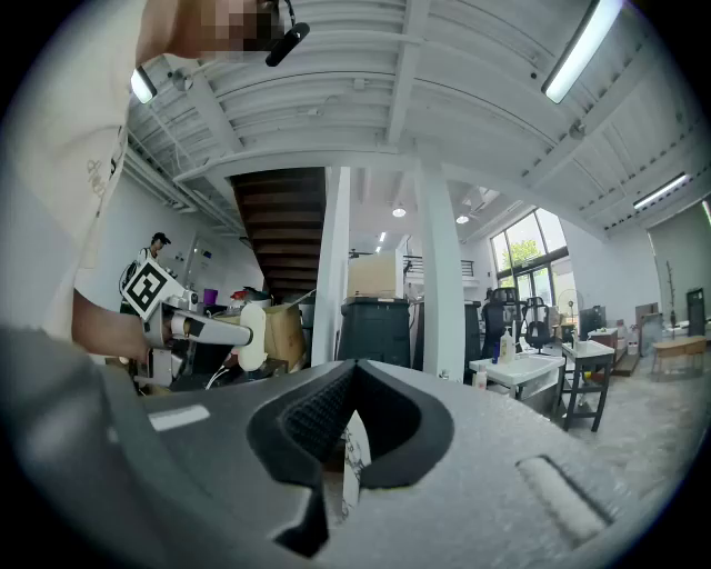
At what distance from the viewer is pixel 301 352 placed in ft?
4.322

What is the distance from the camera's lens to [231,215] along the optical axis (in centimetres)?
255.8

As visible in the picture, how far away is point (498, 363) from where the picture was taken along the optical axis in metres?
1.040

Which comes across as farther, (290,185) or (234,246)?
(234,246)

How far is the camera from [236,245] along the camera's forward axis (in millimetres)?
3414

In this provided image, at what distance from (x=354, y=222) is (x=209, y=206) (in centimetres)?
475.2

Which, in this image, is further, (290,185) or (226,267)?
(226,267)

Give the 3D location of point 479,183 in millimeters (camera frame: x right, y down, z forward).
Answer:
(1383, -1093, 1486)

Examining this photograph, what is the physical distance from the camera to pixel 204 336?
15.8 cm

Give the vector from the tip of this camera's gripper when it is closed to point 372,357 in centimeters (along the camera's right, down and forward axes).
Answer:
(13.3, 51.1, 108.4)

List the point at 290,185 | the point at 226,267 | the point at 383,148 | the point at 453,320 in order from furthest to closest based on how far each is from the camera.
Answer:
1. the point at 226,267
2. the point at 290,185
3. the point at 383,148
4. the point at 453,320

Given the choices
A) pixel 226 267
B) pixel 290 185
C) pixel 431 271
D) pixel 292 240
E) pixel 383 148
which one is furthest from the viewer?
pixel 226 267

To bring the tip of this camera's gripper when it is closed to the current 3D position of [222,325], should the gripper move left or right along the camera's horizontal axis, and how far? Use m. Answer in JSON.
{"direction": "left", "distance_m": 0.157}

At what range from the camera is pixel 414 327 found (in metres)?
1.632

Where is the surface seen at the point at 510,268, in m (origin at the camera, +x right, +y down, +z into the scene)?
(5.437, -0.463, 4.710)

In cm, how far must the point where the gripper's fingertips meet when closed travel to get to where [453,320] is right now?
113.8

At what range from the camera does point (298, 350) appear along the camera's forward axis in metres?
1.251

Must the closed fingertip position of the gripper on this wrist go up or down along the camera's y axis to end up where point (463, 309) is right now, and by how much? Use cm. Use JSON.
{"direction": "down", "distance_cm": 13.8}

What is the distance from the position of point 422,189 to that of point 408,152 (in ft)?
1.419

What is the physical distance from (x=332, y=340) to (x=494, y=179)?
240.9 centimetres

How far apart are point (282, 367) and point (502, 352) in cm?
162.9

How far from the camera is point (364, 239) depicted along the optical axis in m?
6.400

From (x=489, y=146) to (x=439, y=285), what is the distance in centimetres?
168.4

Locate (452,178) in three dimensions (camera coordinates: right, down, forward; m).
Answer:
(1.036, -1.103, 1.496)

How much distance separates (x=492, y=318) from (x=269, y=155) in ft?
8.878

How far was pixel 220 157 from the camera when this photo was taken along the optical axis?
128.4 centimetres

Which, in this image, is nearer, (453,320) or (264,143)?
(453,320)
